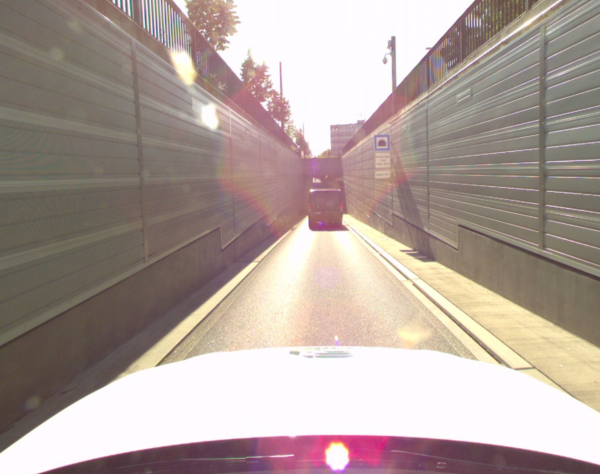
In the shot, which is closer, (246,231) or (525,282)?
(525,282)

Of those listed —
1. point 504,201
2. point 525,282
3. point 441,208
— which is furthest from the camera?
point 441,208

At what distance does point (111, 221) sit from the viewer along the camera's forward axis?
4.13 metres

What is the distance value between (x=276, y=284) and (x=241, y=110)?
6.03 meters

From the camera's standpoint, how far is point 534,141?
463 centimetres

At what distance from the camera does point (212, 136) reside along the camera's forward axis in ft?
25.9

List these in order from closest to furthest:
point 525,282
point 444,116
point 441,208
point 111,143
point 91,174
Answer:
point 91,174 → point 111,143 → point 525,282 → point 444,116 → point 441,208

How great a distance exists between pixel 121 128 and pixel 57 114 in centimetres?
105

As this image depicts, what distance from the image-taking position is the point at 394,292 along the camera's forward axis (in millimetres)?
6499

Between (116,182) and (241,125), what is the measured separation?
716 cm

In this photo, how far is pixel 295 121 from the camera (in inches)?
1712

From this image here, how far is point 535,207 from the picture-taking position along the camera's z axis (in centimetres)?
474

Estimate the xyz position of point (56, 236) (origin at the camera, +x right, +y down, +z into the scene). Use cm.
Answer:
(-199, -2, 330)

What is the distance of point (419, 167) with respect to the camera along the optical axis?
1017 cm

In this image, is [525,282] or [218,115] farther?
[218,115]

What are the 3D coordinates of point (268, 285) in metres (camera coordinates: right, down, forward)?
(-0.56, 0.86, 7.35)

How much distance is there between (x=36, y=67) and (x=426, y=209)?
8556 mm

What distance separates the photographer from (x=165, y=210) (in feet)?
18.2

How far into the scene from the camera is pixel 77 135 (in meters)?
3.52

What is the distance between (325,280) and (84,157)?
16.1 feet

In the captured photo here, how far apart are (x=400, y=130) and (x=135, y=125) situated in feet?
31.3

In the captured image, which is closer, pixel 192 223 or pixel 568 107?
pixel 568 107

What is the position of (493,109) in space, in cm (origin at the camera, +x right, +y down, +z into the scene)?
(295, -192, 564)
